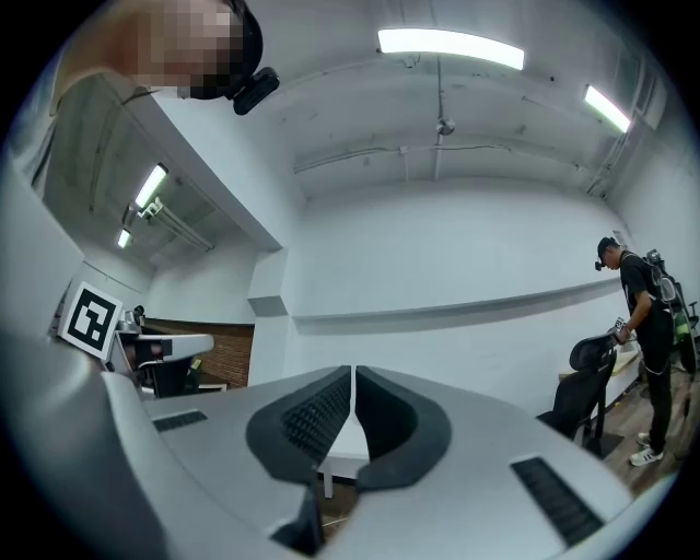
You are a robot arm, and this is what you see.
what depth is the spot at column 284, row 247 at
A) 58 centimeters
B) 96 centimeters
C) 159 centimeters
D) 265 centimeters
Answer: C
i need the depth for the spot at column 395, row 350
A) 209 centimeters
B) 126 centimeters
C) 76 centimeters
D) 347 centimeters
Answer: B
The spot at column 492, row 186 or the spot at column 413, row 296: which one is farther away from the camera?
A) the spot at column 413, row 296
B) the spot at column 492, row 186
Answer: B
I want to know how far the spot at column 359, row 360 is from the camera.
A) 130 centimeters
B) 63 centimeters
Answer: A
